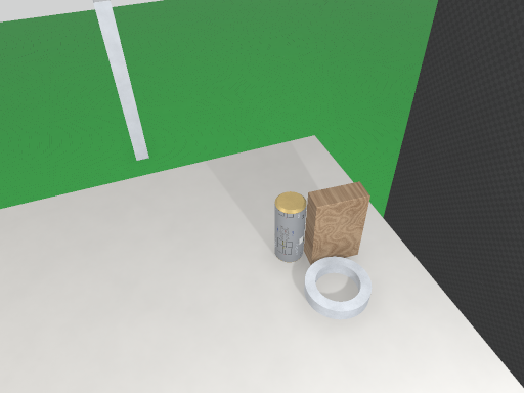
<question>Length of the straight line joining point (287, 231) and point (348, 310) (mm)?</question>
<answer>161</answer>
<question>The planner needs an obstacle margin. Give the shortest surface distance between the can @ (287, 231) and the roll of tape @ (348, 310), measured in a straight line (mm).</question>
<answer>34</answer>
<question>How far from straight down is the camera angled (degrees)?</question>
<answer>47</answer>
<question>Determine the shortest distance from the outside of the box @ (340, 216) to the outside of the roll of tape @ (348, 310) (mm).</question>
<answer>6</answer>
